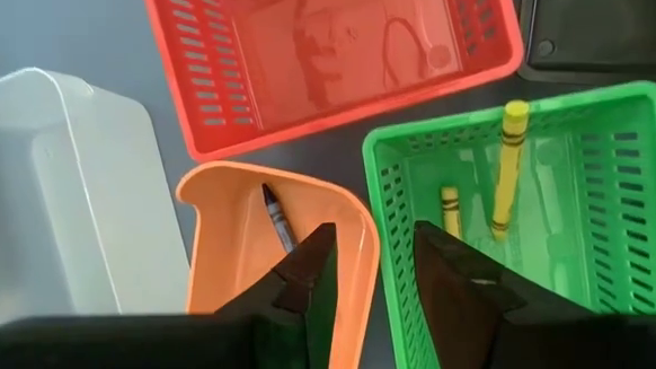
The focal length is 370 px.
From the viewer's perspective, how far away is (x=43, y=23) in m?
0.26

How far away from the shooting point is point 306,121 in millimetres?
211

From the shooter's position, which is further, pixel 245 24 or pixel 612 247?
pixel 245 24

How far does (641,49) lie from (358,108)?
14.2cm

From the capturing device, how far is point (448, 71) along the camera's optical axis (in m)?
0.19

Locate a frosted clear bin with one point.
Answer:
(58, 195)

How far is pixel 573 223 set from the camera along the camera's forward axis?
0.19m

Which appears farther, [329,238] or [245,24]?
[245,24]

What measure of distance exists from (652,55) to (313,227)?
19.2 centimetres

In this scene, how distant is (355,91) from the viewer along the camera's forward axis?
0.21 m

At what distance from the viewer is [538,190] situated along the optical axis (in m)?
0.19

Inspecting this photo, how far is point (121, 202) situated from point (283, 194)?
0.09m

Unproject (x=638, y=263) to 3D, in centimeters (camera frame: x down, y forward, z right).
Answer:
(3.3, 14.9, 13.0)

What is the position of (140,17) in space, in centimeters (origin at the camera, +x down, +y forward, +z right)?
(-10.8, 23.9, -12.2)

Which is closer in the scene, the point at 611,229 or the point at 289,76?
the point at 611,229

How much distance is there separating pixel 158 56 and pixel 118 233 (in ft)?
0.38

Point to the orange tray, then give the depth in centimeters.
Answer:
(239, 235), 23.2 centimeters

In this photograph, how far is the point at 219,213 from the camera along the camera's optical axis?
0.698 ft

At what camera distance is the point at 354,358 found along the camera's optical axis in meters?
0.16
